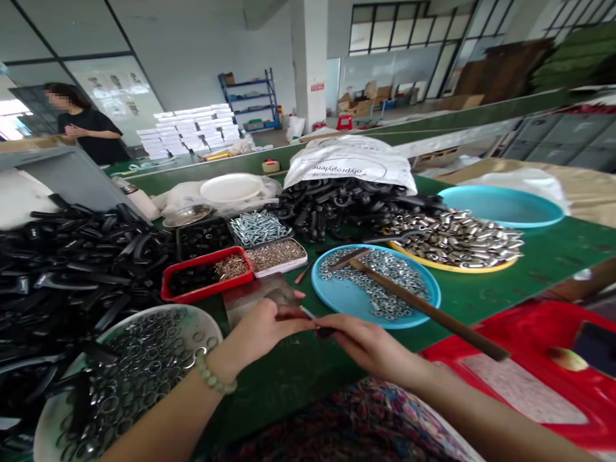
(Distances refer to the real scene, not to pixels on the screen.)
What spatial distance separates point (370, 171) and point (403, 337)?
547 millimetres

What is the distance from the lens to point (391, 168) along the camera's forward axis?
0.634 m

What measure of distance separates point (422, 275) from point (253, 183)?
28.59 inches

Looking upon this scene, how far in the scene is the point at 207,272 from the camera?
0.446 meters

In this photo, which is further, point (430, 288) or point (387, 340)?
point (430, 288)

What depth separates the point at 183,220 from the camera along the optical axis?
70.1 cm

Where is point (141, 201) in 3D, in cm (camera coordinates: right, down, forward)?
(-66.5, -15.6, 67.4)

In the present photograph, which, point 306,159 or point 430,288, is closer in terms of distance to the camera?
point 430,288

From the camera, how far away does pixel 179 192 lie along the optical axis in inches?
28.76

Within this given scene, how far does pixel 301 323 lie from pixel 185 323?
0.289 metres

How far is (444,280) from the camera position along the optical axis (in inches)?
19.68

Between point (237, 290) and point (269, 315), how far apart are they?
0.207 m

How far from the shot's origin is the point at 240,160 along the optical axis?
1964 mm

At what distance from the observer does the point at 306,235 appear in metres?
0.596

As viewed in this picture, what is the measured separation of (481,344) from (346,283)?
219 millimetres

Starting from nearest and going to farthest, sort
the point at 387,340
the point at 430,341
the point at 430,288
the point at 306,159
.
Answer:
the point at 387,340 → the point at 430,341 → the point at 430,288 → the point at 306,159

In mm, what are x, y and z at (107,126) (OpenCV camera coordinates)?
(-1930, -1347, 1530)

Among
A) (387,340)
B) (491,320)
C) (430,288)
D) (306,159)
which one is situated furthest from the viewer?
(491,320)

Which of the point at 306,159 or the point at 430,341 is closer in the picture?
the point at 430,341

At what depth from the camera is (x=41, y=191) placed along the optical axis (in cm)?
43.5

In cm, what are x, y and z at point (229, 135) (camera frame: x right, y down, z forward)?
(-86.0, -138.6, 197.8)

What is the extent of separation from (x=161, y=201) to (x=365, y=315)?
2.974 feet

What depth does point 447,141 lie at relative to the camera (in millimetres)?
1634
